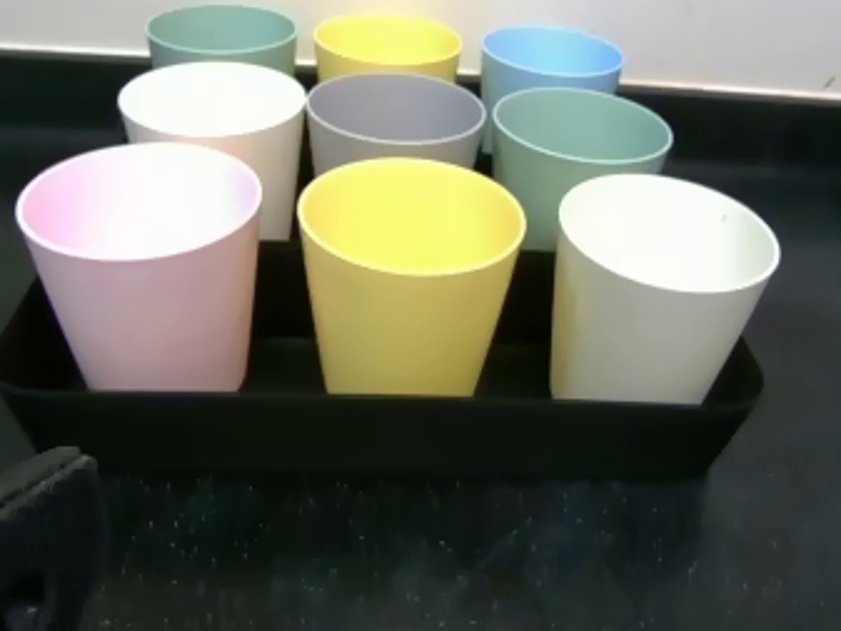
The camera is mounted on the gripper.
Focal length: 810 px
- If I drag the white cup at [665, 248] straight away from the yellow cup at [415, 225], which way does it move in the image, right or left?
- Right.
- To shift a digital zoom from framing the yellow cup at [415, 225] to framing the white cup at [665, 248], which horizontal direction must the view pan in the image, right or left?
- Right.
